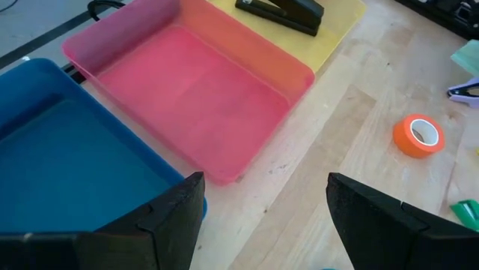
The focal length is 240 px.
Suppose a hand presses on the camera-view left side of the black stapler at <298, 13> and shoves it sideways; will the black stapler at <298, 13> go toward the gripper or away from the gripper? away from the gripper
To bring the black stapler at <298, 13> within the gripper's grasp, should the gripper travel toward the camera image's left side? no
